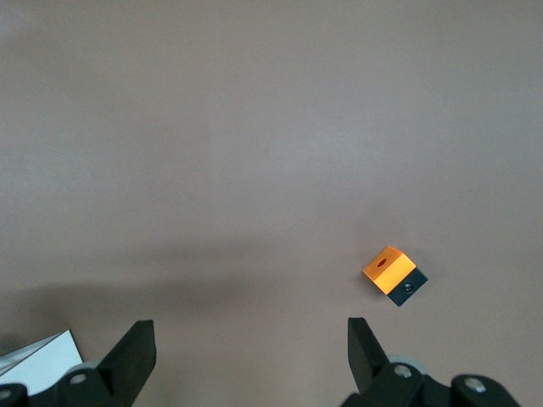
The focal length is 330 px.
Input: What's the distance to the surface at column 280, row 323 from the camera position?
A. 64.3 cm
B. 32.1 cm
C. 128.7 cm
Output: A.
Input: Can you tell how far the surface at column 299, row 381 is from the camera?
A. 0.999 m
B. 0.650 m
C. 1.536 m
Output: B.
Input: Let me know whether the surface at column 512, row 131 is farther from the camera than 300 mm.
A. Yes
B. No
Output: A.
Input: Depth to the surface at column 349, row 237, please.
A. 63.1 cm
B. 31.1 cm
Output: A.
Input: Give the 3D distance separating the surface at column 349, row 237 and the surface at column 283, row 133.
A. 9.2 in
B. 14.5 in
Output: A.
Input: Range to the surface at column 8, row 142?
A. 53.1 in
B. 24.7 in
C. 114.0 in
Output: B.
